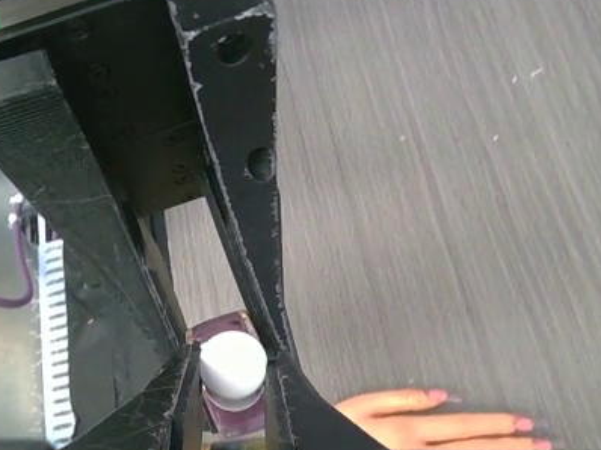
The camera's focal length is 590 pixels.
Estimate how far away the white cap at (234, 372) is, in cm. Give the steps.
True size: about 1.9 cm
Edges: (234, 331), (234, 409)
Size in pixels = 409 - 331 = 78 px
Depth = focal length * true size / size in pixels = 590 * 1.9 / 78 = 14.4 cm
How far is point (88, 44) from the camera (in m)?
0.13
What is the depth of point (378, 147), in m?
0.49
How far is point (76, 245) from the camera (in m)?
0.15
